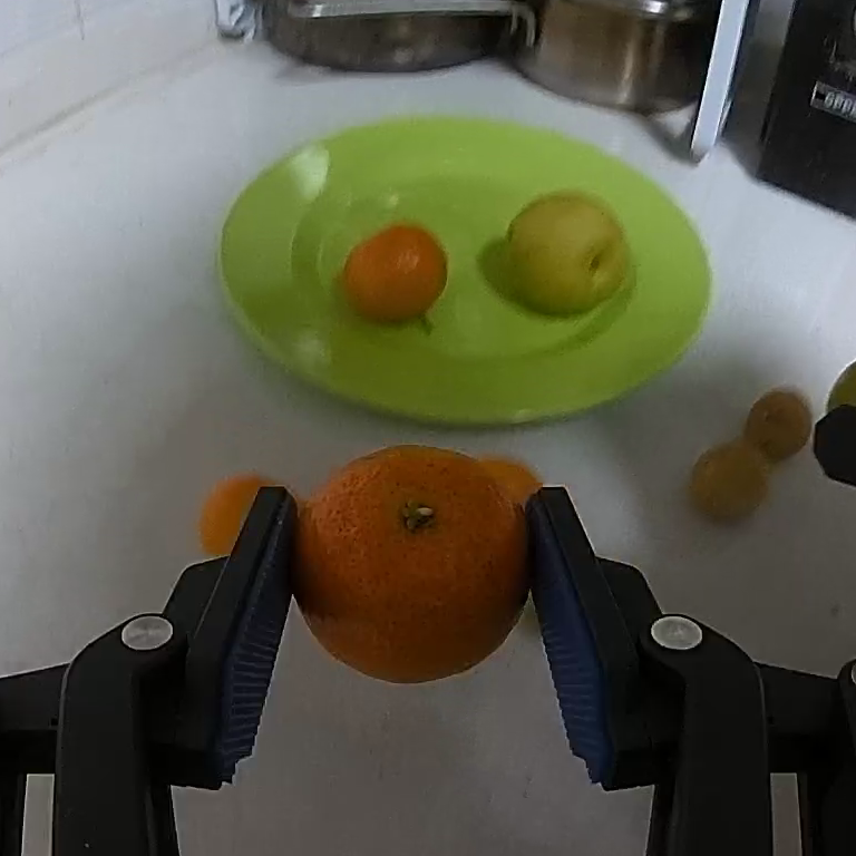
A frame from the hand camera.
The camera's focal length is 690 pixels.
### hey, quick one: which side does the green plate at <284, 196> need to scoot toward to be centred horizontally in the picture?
right

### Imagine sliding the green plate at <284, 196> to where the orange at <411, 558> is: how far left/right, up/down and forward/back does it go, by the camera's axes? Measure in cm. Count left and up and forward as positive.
-6.2, -10.0, -23.2

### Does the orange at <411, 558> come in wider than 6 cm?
No

